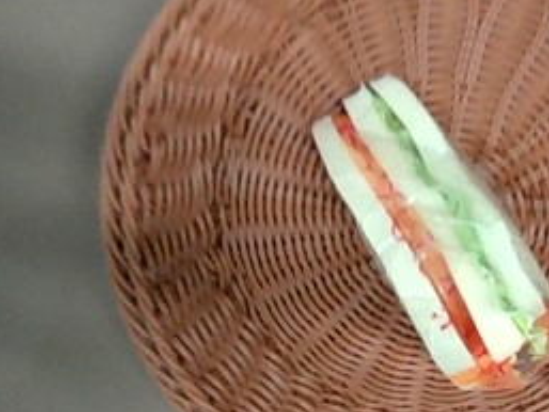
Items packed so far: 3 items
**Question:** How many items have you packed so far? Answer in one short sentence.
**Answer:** I have packed 3 items so far.

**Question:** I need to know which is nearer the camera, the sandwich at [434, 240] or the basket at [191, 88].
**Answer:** the sandwich

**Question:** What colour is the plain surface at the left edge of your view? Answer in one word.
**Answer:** Grey

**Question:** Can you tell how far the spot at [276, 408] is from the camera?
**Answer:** around 0.41 meters

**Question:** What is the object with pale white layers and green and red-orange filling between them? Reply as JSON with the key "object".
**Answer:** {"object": "sandwich"}

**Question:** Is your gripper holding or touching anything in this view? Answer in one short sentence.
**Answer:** My gripper isn't visible in this view, so I can't see it holding or touching anything.

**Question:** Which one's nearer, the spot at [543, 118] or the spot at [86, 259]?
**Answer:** the spot at [543, 118]

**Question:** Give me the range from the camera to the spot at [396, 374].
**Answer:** around 0.41 meters

